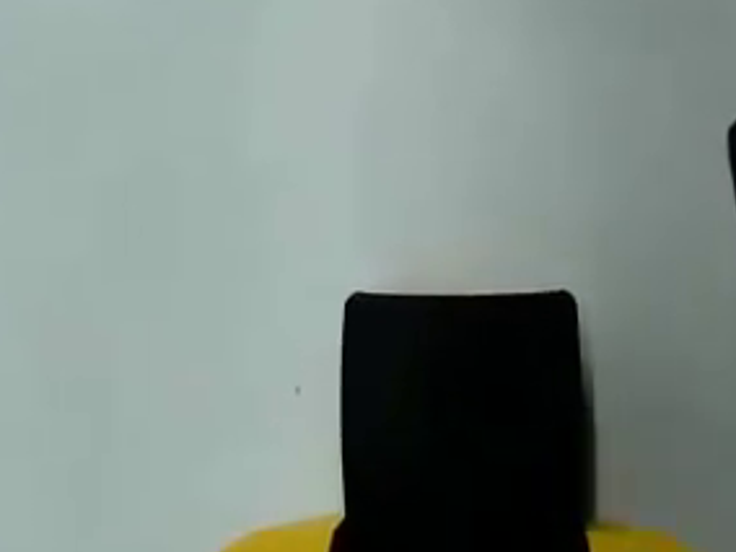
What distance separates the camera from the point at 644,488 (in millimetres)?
122

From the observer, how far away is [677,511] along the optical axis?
4.65 inches

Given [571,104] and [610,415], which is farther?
[571,104]

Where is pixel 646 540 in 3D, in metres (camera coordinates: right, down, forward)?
(0.050, 0.050, 0.084)

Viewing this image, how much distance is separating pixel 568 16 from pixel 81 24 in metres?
0.208

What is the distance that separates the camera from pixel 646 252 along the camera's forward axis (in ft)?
0.458

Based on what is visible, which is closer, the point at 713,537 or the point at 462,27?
the point at 713,537

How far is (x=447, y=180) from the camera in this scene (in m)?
0.155

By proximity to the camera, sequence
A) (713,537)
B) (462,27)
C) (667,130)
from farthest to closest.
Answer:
(462,27)
(667,130)
(713,537)

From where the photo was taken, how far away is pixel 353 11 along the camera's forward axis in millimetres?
181

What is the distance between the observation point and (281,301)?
153 millimetres

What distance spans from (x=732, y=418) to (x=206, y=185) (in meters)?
0.171

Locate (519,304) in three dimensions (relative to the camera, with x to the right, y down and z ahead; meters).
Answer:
(0.029, 0.006, 0.102)

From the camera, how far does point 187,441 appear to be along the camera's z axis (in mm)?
146

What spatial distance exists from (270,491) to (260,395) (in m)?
0.026

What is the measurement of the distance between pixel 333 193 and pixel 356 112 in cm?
2.8

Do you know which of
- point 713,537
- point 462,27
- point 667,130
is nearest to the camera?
point 713,537

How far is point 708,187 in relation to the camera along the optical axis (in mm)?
141

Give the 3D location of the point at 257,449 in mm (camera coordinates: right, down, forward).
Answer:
(-31, 47, 142)

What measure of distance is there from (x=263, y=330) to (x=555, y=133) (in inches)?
4.07

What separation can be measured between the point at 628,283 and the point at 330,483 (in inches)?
3.80

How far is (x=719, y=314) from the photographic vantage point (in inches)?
5.15

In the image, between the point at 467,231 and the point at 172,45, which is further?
the point at 172,45
